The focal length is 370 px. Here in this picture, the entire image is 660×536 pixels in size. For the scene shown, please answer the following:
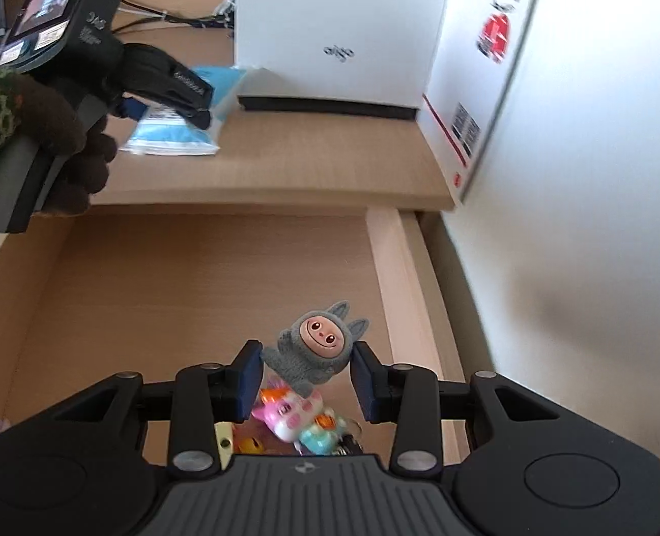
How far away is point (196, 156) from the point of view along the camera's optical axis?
316 mm

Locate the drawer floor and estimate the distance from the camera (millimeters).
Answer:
(172, 298), 372 millimeters

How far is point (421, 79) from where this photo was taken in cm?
33.9

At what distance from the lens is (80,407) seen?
0.07 m

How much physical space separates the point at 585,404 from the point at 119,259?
1.511 ft

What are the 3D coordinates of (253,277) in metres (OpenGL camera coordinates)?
(-0.082, -0.011, -0.402)

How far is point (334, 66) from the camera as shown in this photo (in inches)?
12.96

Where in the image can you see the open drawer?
[383,273]

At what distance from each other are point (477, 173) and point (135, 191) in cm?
29.1

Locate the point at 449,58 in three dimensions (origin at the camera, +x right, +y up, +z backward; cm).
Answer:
(11.4, 19.5, -30.6)

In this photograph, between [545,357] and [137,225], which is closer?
[545,357]

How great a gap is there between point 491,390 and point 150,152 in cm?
32.9

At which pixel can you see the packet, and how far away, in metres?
(177, 138), 0.299 metres

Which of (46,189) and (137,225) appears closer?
(46,189)

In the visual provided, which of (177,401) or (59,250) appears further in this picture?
(59,250)

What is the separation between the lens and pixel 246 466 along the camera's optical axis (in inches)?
2.19

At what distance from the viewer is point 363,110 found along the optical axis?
0.39 m

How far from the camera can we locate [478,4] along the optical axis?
24.6cm

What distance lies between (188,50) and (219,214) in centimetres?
29.9

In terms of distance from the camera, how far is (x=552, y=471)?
0.162ft
